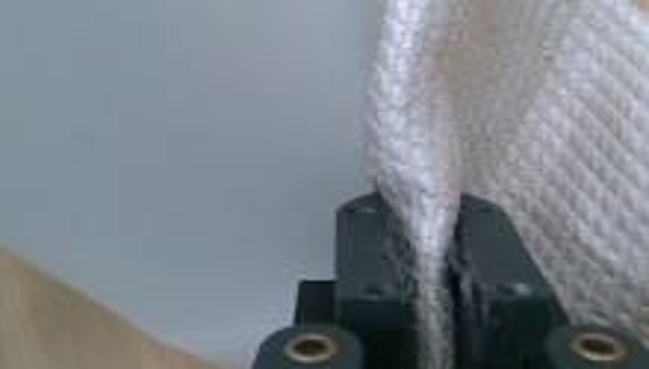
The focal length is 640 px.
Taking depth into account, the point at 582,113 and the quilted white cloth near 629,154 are 1.1 centimeters apart.
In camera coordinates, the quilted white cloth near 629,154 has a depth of 9.3 centimeters.
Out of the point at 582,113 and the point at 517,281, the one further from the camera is the point at 582,113.
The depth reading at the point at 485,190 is 11.0 centimeters.
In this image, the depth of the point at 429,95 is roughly 9.1 centimeters.
